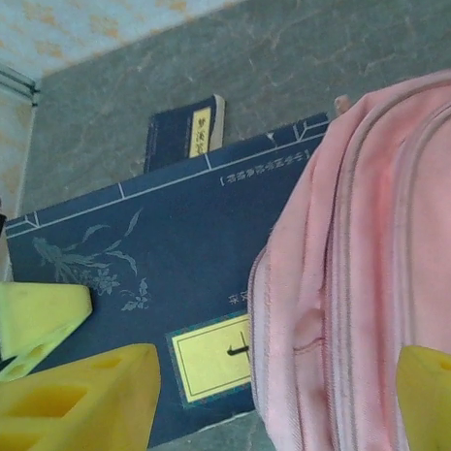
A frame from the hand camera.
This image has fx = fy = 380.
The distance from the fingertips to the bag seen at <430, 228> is 96 millimeters.
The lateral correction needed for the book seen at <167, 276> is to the left.
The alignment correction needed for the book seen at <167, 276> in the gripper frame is 55 millimeters left and 35 millimeters down.
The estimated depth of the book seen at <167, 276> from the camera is 187 millimeters.
